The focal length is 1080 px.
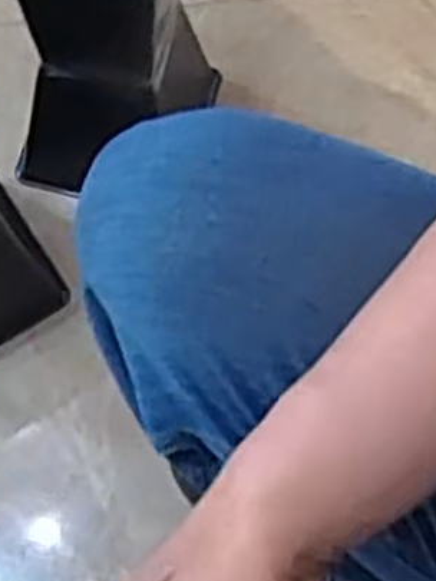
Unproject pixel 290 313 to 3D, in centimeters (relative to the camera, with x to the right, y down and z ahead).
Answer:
(2.8, 0.9, 42.6)

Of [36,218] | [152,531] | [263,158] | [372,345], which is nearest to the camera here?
[372,345]

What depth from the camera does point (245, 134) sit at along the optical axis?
440mm

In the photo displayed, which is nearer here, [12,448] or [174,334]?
[174,334]

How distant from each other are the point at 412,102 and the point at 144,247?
573mm

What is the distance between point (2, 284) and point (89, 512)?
0.18 m

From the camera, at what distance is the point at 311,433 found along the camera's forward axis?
370 millimetres

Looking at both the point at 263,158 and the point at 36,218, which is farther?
the point at 36,218

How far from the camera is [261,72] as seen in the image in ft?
3.12

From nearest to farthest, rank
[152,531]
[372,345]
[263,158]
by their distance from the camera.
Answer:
[372,345] < [263,158] < [152,531]

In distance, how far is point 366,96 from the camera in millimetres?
945

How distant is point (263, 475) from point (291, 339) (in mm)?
79

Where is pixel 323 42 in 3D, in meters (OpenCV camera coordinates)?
(0.095, -0.223, 0.960)

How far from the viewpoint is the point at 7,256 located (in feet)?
2.68

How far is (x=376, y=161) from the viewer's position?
0.46 meters

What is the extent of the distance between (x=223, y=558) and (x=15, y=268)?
50.5 cm

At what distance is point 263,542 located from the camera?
359 millimetres

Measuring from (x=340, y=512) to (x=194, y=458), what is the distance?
0.422 feet

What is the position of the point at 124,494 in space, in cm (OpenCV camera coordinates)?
(-7.2, 15.4, 83.2)

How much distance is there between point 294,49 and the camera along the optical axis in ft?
3.15

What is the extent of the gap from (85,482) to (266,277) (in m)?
0.45

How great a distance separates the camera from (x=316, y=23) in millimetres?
966

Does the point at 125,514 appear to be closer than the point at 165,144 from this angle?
No
